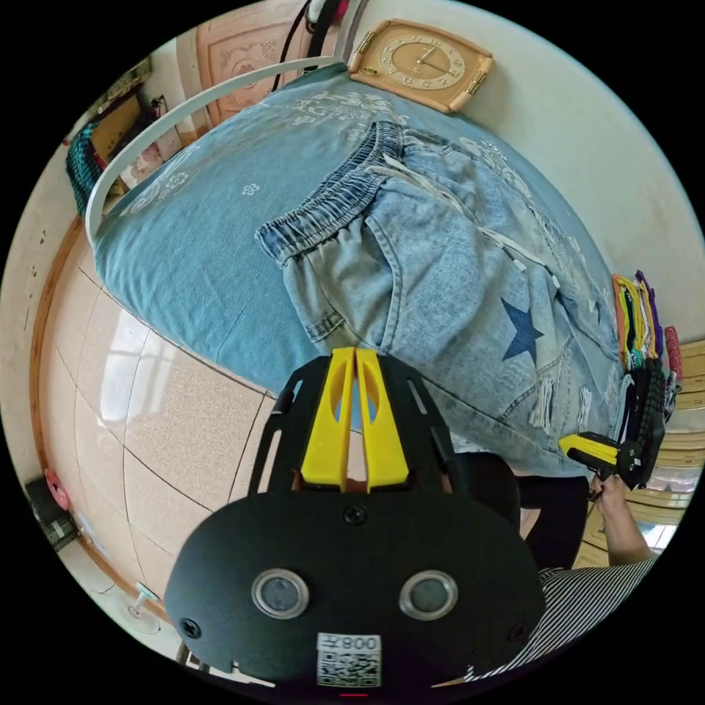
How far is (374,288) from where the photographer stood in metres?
0.204

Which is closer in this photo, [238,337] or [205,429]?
[238,337]

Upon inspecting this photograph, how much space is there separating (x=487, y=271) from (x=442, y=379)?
152 millimetres

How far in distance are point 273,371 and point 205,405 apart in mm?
723

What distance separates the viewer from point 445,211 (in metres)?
0.194

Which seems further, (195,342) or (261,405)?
(261,405)

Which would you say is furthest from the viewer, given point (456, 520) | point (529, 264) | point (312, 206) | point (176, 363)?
point (176, 363)

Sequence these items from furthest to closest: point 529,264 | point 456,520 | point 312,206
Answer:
point 529,264 → point 312,206 → point 456,520

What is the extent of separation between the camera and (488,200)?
0.864ft

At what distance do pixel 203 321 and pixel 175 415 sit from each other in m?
0.809

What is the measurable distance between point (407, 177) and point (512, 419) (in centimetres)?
35.6

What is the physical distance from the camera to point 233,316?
0.187 meters

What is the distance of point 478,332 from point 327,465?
0.237 m

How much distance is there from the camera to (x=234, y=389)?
2.331 feet

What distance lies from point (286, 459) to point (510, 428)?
28.7cm

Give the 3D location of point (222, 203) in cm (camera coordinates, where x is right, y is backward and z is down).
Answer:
(-17.0, -18.6, -19.8)

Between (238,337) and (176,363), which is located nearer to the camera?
(238,337)

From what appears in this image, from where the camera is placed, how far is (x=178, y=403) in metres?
0.659

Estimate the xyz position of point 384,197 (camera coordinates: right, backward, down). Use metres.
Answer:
(0.035, -0.197, -0.186)

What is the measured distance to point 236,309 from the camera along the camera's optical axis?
0.188m

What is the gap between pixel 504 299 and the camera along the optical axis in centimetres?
23.3

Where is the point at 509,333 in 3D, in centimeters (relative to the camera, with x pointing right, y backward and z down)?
(21.0, -23.3, -3.2)

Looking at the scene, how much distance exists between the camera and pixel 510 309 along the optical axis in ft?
0.766
